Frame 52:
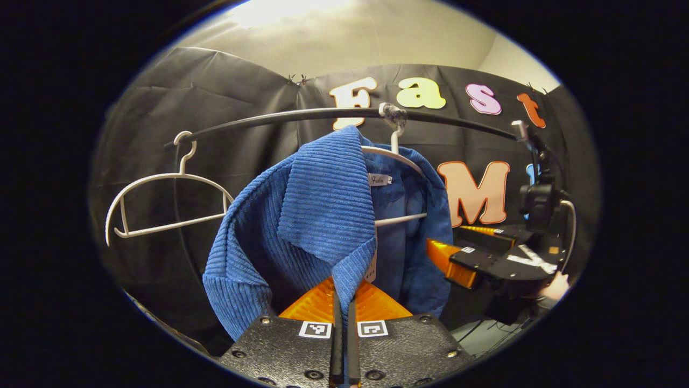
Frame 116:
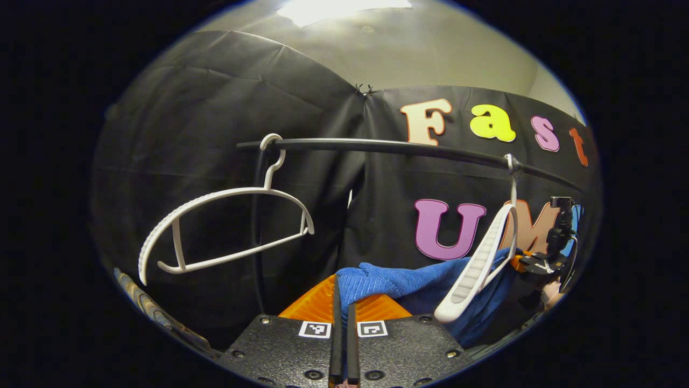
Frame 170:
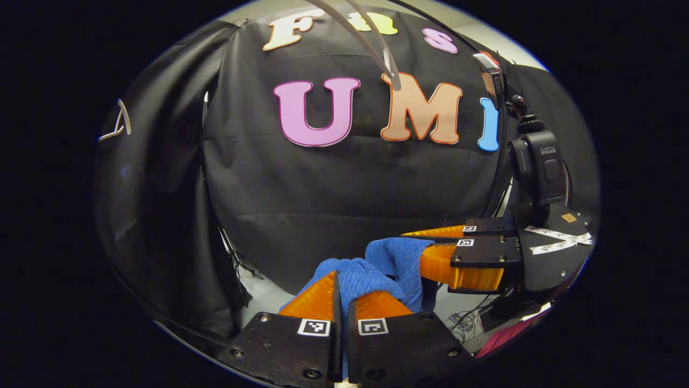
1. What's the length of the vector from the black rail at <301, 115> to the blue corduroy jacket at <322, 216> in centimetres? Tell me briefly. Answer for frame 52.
About 18.5 cm, straight-line.
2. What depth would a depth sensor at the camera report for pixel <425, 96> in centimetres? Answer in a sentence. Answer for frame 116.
Its depth is about 77.3 cm.
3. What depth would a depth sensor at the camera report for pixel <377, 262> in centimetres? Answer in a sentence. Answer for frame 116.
Its depth is about 78.7 cm.
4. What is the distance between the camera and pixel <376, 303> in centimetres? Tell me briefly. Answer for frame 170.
About 8.7 cm.
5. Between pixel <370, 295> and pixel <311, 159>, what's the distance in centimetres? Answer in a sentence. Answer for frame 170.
The distance is about 46.6 cm.
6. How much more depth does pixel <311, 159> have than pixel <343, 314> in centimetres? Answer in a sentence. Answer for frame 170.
The gap is 41.8 cm.
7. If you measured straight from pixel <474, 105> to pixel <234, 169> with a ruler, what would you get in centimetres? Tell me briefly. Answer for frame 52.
roughly 113.4 cm
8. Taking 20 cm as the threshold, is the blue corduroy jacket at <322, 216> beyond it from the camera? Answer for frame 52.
No
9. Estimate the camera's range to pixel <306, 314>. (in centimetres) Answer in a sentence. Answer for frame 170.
I'd say 7.2 cm.
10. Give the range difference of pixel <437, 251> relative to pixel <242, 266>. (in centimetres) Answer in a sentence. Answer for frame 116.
The gap is 13.9 cm.
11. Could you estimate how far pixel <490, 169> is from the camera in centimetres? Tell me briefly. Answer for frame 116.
52.4 cm, roughly.
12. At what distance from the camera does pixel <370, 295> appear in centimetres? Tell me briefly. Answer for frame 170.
9.8 cm.
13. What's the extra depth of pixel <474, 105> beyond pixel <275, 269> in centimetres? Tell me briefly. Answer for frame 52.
39.4 cm more distance.
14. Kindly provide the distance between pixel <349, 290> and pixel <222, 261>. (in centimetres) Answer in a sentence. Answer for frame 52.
I get 8.1 cm.
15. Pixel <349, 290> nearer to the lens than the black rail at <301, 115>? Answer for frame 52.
Yes
